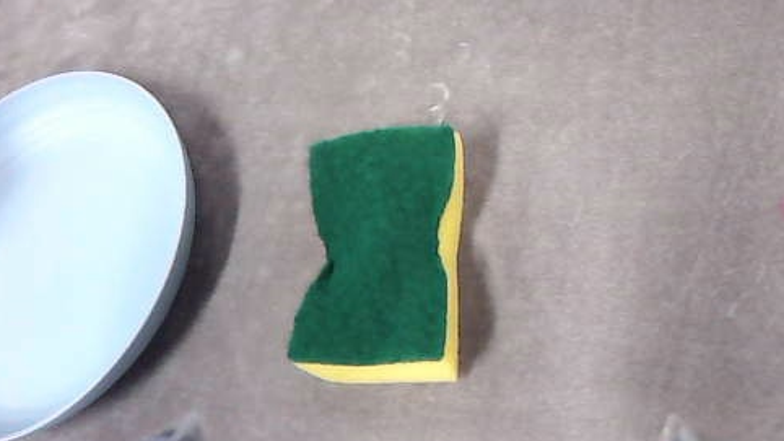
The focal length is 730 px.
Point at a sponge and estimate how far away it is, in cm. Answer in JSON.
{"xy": [379, 254], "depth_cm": 28.6}
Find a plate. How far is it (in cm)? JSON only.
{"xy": [43, 251], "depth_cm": 39.0}
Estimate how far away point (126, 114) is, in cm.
38.9
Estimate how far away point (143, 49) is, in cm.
42.0
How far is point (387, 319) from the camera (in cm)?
27.7
